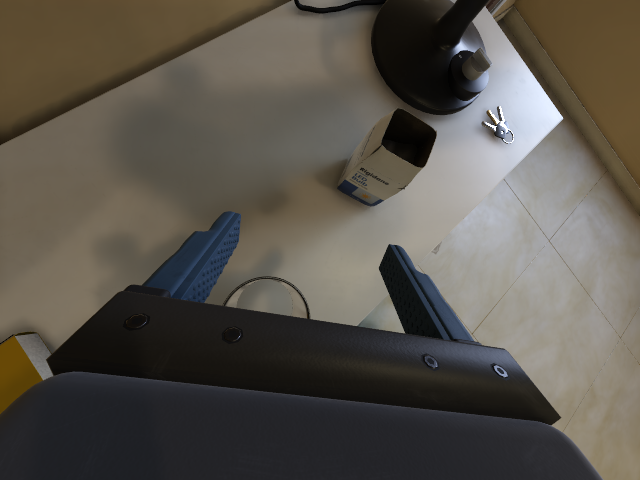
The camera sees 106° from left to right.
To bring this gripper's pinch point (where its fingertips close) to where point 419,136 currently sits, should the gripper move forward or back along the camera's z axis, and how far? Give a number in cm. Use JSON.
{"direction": "forward", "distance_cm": 10.6}

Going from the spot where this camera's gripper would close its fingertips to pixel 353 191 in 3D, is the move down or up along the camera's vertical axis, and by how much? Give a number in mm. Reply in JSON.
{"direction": "up", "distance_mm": 66}

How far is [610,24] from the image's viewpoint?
1.291 metres

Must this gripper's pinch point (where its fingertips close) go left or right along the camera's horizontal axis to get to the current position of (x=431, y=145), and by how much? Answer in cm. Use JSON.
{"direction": "right", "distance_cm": 11.5}

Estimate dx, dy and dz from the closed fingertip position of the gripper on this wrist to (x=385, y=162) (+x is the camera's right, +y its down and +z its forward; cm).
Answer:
(6.8, -7.8, 8.2)

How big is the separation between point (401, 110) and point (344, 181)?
9.9 centimetres

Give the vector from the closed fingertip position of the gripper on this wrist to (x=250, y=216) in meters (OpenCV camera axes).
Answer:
(-0.085, -0.032, 0.153)

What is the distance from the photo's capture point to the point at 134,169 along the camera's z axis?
281 millimetres

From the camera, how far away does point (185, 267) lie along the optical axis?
89 millimetres

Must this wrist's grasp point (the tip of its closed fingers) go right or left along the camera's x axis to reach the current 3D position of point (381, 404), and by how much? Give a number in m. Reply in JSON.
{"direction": "right", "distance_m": 0.017}

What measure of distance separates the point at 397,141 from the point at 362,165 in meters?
0.068

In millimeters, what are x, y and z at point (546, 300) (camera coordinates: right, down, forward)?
(1347, 360, 1424)

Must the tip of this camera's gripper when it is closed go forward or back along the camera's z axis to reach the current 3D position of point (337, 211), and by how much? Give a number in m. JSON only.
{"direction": "forward", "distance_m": 0.180}

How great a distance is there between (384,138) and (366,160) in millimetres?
68

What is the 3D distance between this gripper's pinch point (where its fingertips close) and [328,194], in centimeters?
19.2

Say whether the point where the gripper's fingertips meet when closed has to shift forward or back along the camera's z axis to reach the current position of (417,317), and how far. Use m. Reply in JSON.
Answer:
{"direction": "back", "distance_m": 0.045}

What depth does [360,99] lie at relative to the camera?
0.359 metres

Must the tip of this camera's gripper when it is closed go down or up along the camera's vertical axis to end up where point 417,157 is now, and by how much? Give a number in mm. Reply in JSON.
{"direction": "up", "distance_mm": 95}

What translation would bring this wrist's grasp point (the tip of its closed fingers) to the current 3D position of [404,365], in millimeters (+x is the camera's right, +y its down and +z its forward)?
(24, 29, -93)

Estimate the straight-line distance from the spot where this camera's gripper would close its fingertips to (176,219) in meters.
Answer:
0.216
